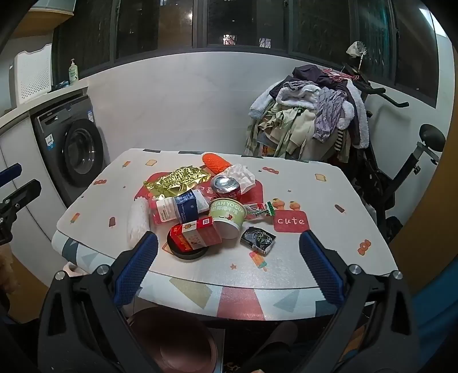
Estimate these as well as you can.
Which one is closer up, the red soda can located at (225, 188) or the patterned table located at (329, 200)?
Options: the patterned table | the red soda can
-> the red soda can
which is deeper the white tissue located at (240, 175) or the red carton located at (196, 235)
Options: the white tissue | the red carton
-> the white tissue
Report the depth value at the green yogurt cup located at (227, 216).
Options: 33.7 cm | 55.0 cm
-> 33.7 cm
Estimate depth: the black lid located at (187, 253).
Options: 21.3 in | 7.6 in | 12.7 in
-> 12.7 in
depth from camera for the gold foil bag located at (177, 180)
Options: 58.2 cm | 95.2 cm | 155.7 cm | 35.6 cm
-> 35.6 cm
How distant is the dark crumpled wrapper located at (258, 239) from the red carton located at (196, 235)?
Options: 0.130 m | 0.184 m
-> 0.130 m
